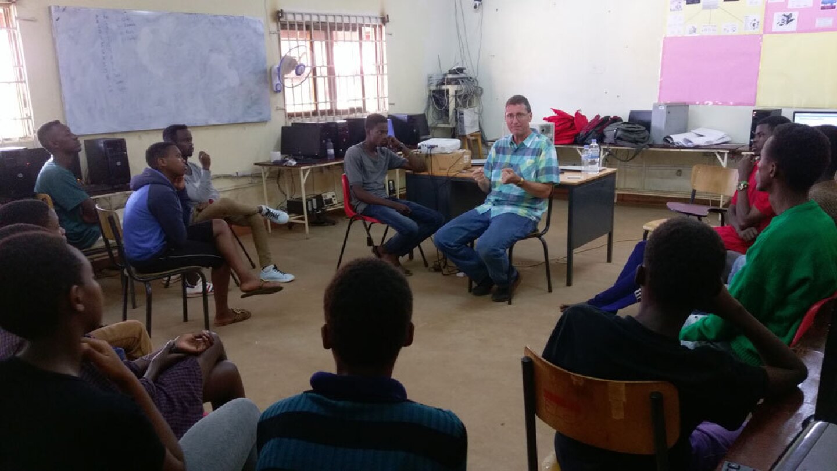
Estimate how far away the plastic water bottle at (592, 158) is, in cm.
464.8
